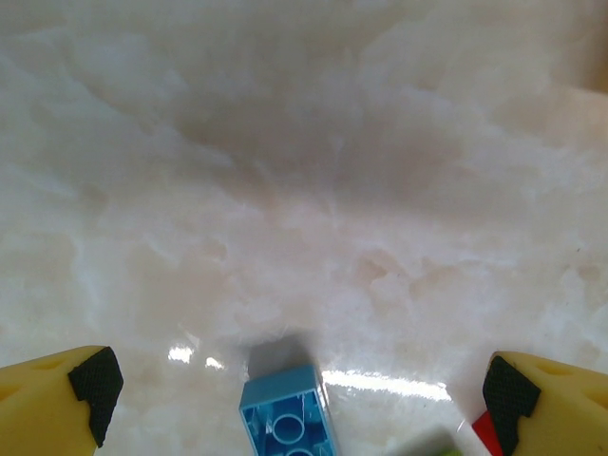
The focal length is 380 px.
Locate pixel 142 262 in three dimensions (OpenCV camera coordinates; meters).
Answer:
(-0.067, 0.014, 0.160)

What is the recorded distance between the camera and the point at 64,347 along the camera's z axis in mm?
165

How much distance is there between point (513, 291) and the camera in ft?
0.539

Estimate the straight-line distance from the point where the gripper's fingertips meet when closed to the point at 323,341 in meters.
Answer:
0.075

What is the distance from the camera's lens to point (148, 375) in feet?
0.549

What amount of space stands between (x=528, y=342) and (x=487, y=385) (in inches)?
3.72

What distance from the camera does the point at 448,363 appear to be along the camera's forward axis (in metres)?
0.169

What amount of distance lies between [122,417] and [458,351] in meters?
0.157

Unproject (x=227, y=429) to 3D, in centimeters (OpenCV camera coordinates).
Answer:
(-3.2, 9.2, 17.2)

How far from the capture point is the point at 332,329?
16.5 cm

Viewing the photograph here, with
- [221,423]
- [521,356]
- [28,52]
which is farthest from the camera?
[221,423]

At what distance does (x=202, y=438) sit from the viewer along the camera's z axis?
0.172 metres

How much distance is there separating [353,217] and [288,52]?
0.071m

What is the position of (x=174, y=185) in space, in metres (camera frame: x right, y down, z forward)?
(-0.051, -0.019, 0.155)

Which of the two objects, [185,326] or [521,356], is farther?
[185,326]

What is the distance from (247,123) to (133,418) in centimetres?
14.2

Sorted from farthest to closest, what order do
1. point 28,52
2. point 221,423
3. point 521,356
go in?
point 221,423 > point 28,52 > point 521,356

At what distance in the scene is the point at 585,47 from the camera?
0.490 feet

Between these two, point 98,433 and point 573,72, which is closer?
point 98,433

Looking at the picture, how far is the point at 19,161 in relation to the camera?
0.153 m

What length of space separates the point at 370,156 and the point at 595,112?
0.312ft

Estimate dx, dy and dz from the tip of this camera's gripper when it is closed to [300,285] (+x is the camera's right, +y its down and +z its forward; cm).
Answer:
(0.0, -1.1, 6.9)

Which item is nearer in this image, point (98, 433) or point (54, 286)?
point (98, 433)

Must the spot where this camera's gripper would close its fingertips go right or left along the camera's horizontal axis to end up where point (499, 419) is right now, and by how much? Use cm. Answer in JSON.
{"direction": "right", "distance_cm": 4.7}

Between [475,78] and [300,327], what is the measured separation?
0.127 metres

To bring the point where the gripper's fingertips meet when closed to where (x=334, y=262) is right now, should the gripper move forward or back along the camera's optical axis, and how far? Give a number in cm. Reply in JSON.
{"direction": "forward", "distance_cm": 6.7}

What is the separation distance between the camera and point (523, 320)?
16.6 centimetres
